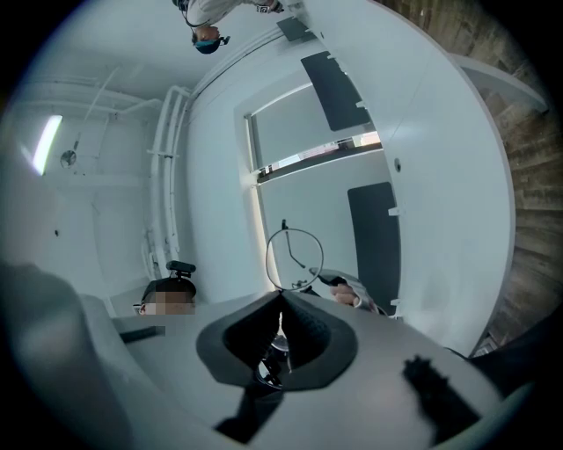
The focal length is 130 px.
<question>From where this photo was taken, how far away is the round lens at (295, 257), in inches? Reply in plain English.</question>
<answer>Around 40.9 inches.</answer>
<question>The spot at pixel (230, 200) — depth, in inches? Reply in plain English.</question>
<answer>42.5 inches or so.</answer>
<question>In this picture, how far from the camera is the spot at pixel (271, 204), in inches? Reply in plain English.</question>
<answer>I'd say 42.3 inches.</answer>
<question>Is the spot at pixel (220, 155) or the spot at pixel (210, 299) the nearer one? Reply in plain English.</question>
<answer>The spot at pixel (220, 155), it seems.</answer>
<question>Looking at this photo, what's the depth of the spot at pixel (301, 275), in inches? Reply in plain English.</question>
<answer>40.7 inches.</answer>
<question>Please determine how far apart the spot at pixel (220, 155) and the round lens at (295, 257) are. Give it in inches. Reply in plain English.</question>
<answer>My estimate is 45.1 inches.</answer>
<question>What's the depth of the spot at pixel (271, 124) in this frame, in inches? Reply in plain English.</question>
<answer>Estimated at 40.3 inches.</answer>
<question>Judging from the image, how far is the spot at pixel (210, 299) from the spot at pixel (230, 200), in inches? Reply in plain English.</question>
<answer>Straight line: 53.1 inches.</answer>
